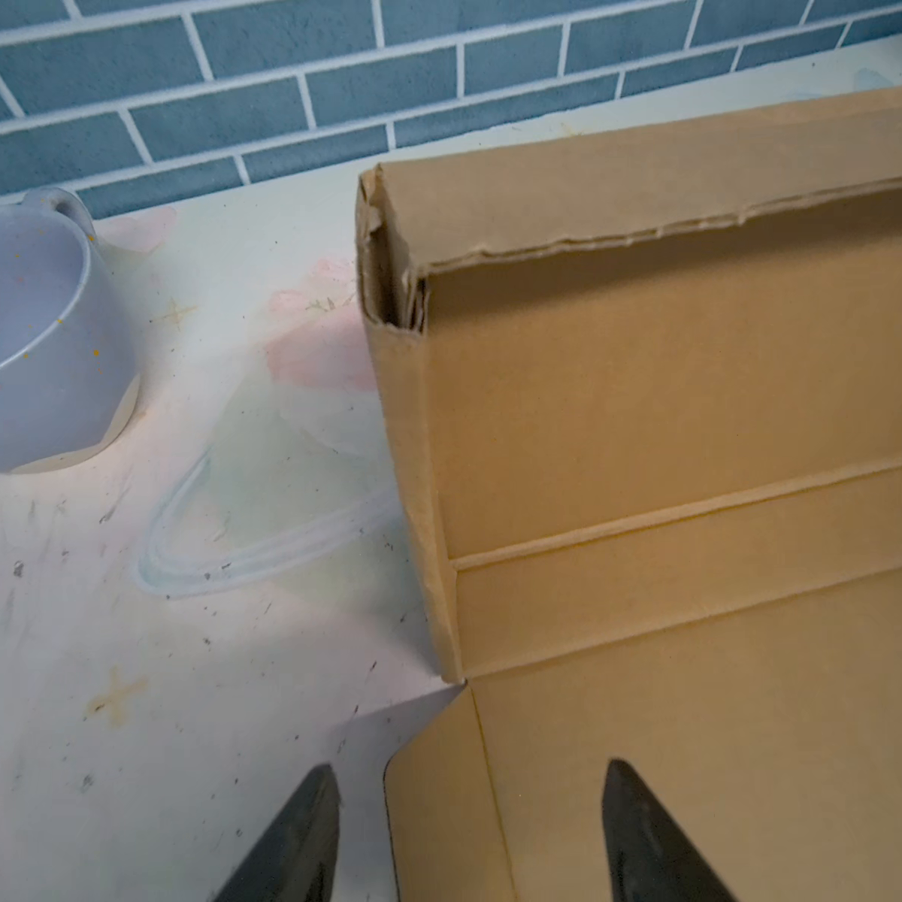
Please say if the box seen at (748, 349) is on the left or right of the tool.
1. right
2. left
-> 1. right
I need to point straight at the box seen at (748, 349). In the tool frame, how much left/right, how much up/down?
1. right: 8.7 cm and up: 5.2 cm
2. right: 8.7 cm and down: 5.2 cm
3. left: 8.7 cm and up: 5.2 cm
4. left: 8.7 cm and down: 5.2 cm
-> 1. right: 8.7 cm and up: 5.2 cm
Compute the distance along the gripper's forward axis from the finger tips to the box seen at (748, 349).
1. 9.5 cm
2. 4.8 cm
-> 1. 9.5 cm
